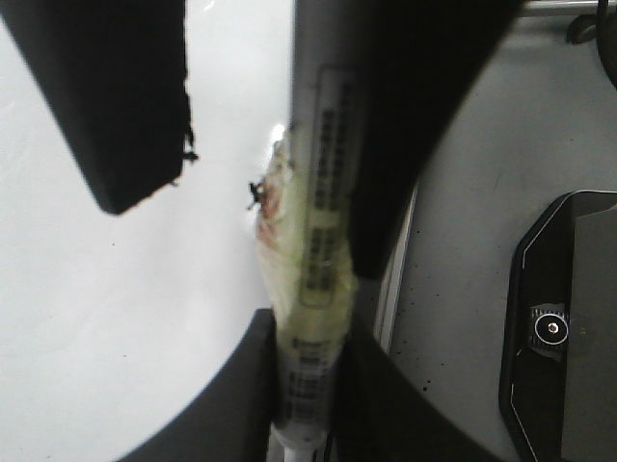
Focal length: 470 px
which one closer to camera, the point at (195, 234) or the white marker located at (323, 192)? white marker located at (323, 192)
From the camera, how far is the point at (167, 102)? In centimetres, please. 7.4
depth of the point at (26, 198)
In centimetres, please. 22.7
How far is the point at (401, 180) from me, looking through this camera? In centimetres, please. 7.0
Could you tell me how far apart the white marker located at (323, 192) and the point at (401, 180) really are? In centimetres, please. 1.2
